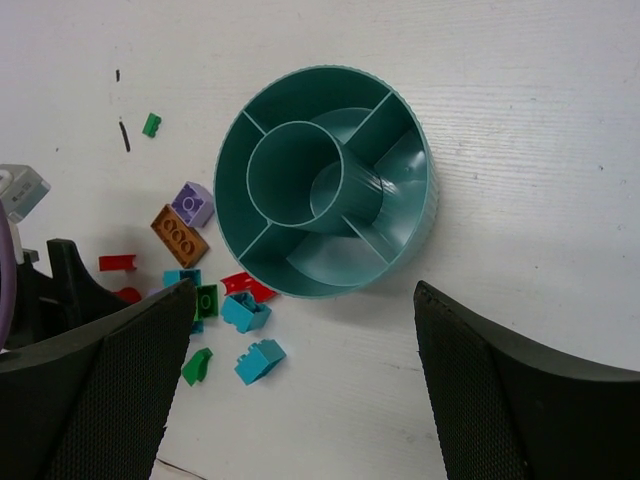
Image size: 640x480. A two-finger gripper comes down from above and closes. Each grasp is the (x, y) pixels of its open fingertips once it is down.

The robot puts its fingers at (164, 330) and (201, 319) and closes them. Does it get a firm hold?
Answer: No

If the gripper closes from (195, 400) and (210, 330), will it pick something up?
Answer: Yes

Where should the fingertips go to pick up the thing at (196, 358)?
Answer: [[189, 358], [214, 372]]

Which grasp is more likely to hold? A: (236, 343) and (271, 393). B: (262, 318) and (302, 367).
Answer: A

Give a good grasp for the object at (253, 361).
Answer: [[230, 370], [302, 344]]

